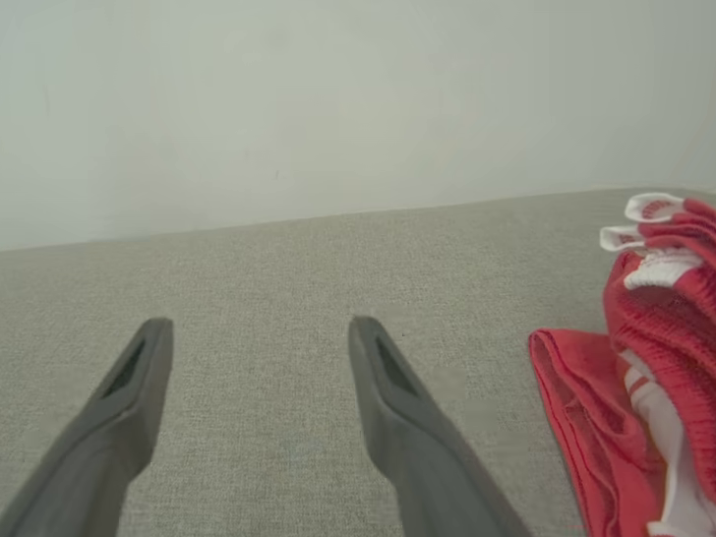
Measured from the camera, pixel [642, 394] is 222 mm away.
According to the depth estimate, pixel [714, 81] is 573 mm from the camera.
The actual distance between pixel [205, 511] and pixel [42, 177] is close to 542 mm.
